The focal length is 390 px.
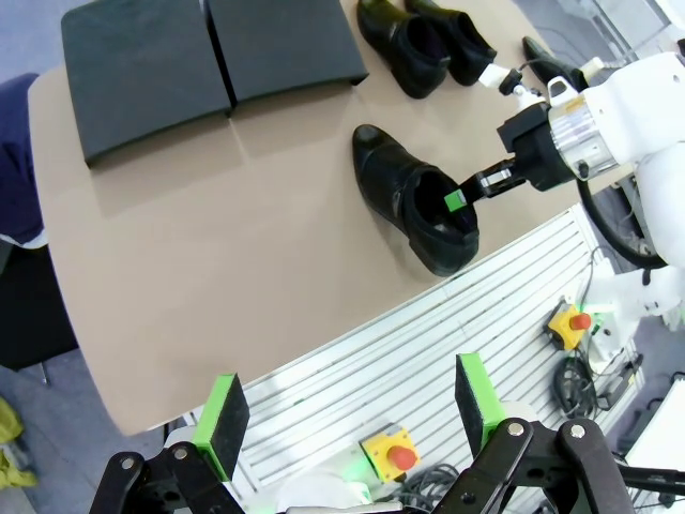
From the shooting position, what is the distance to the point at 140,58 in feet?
1.406

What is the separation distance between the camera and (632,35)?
2.604m

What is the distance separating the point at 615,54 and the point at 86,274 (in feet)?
14.434

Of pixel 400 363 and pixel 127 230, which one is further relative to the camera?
pixel 400 363

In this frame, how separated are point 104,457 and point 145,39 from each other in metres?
1.335

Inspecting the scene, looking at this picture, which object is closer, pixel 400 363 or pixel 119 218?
pixel 119 218

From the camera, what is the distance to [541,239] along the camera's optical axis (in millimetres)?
853

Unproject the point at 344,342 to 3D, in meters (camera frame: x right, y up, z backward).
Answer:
(-0.003, -0.138, -0.667)

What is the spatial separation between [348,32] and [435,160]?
0.850 ft

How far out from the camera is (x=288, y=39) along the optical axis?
512 mm

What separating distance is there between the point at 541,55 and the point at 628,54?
3.435m

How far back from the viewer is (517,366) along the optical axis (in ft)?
2.499

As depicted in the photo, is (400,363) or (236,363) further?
(400,363)

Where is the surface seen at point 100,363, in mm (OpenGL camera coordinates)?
(-319, -130, -423)

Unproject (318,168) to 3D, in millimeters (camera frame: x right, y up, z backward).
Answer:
(-41, 141, -571)

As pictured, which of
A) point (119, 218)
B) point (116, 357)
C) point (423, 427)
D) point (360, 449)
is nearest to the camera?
point (116, 357)

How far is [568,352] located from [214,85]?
2.989 feet

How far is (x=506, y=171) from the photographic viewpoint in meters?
0.420

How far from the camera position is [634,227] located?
6.976 ft

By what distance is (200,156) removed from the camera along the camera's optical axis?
20.49 inches

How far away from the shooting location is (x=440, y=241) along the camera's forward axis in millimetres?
470

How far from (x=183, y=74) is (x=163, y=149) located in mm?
114

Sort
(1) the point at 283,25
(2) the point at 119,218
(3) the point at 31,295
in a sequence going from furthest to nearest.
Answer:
1. (3) the point at 31,295
2. (1) the point at 283,25
3. (2) the point at 119,218
